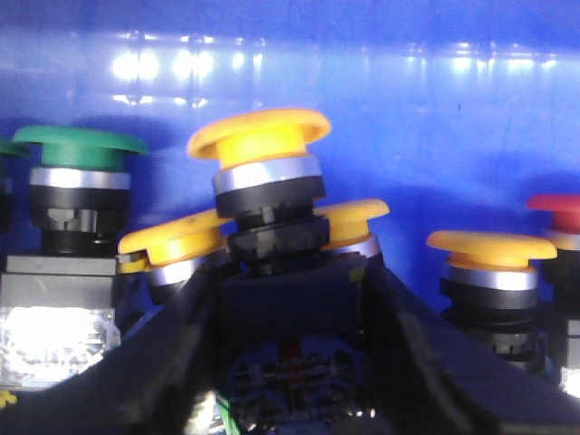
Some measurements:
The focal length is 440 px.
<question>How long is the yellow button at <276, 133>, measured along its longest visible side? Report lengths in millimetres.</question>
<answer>Roughly 40 millimetres at its longest.</answer>
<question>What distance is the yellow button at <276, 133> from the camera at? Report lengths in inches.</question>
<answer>4.5 inches, roughly.</answer>
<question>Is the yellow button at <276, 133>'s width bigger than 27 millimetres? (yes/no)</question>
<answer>No.</answer>
